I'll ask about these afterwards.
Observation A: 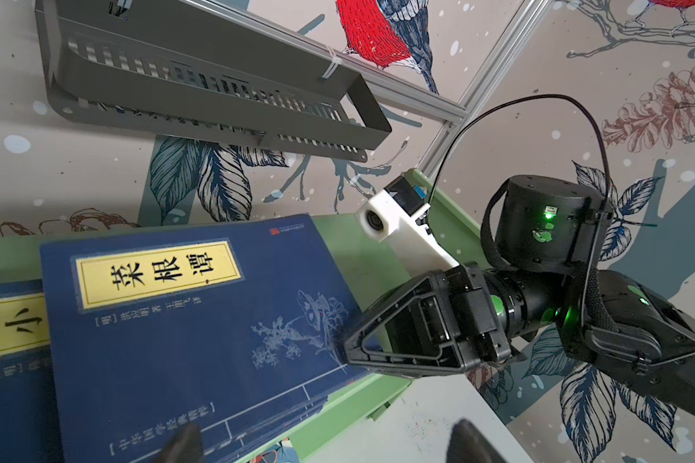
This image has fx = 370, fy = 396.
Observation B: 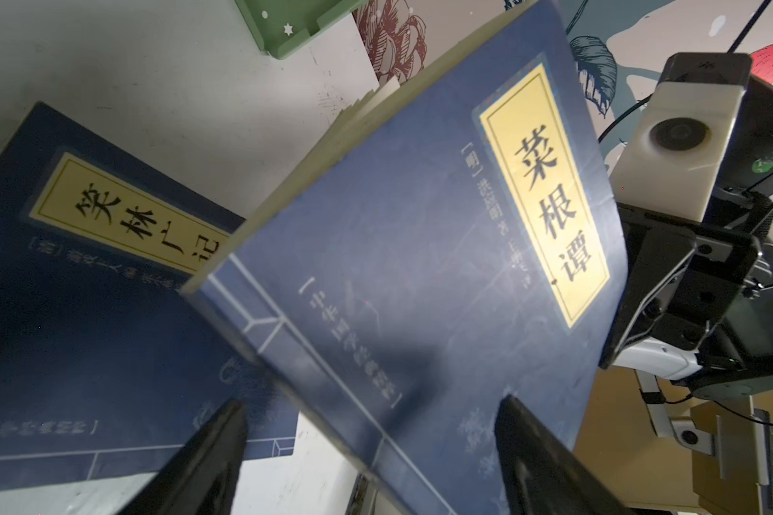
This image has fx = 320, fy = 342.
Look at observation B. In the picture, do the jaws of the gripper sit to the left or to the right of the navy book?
right
